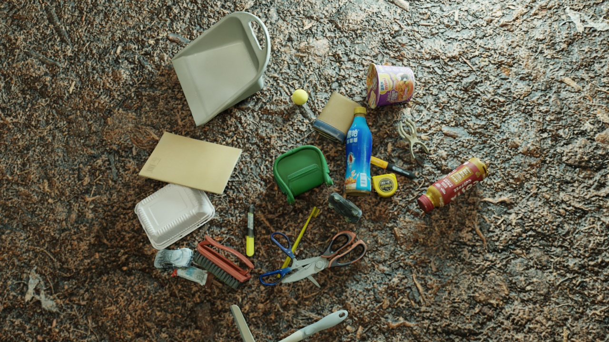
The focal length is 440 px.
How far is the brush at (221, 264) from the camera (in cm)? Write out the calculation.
Edge pixels: (197, 244), (249, 278)
Actual span across the line of sight ≈ 14.5 cm
Span in pixels = √((249 - 197)² + (278 - 244)²) = 62 px
Depth = focal length · actual span / span in pixels = 440 · 14.5 / 62 = 102.9 cm
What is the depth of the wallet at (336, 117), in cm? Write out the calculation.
Edge pixels: (346, 97), (326, 137)
Actual span across the line of sight ≈ 11.5 cm
Span in pixels = √((346 - 326)² + (137 - 97)²) = 45 px
Depth = focal length · actual span / span in pixels = 440 · 11.5 / 45 = 112.4 cm
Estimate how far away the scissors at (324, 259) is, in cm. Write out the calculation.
Edge pixels: (284, 283), (361, 239)
Actual span across the line of sight ≈ 20.6 cm
Span in pixels = √((361 - 284)² + (283 - 239)²) = 89 px
Depth = focal length · actual span / span in pixels = 440 · 20.6 / 89 = 101.8 cm
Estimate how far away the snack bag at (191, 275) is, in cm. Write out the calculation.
Edge pixels: (174, 269), (212, 282)
Actual span across the line of sight ≈ 9.5 cm
Span in pixels = √((212 - 174)² + (282 - 269)²) = 40 px
Depth = focal length · actual span / span in pixels = 440 · 9.5 / 40 = 104.5 cm
